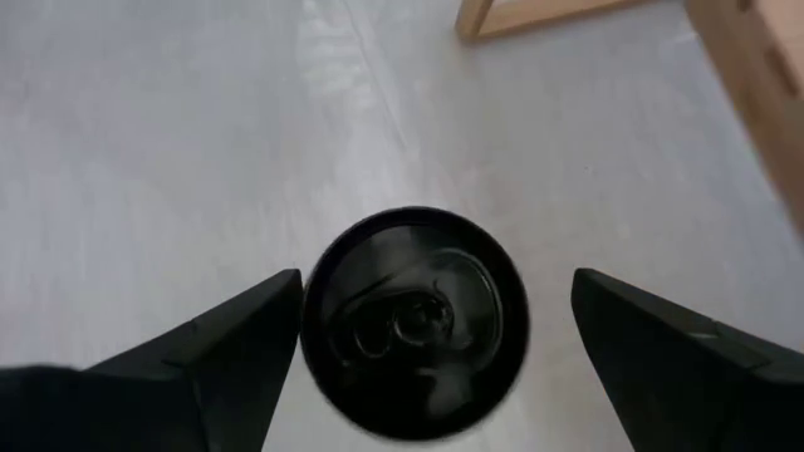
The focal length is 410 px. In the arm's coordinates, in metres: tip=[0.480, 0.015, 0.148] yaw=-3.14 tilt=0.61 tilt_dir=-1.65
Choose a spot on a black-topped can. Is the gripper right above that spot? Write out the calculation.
Black-topped can: pixel (412, 323)
Going straight down, the gripper lands at: (440, 295)
Error right in the picture ≈ -0.007 m
Error up in the picture ≈ -0.007 m
Picture right, in the arm's axes = (cos(yaw), sin(yaw)) = (cos(-3.14), sin(-3.14)) = (-1.000, -0.002)
Picture up, in the arm's axes = (-sin(yaw), cos(yaw)) = (0.002, -1.000)
Move = error right × picture right + error up × picture up = -0.007 × (-1.000, -0.002) + (-0.007) × (0.002, -1.000) = (0.007, 0.007) m
Target = tip + move = (0.480, 0.015) + (0.007, 0.007) = (0.487, 0.022) m
Distance to move = √(0.007² + 0.007²) = 0.010 m
Lined up (within 0.02 m)? 0.010 < 0.02, so yes
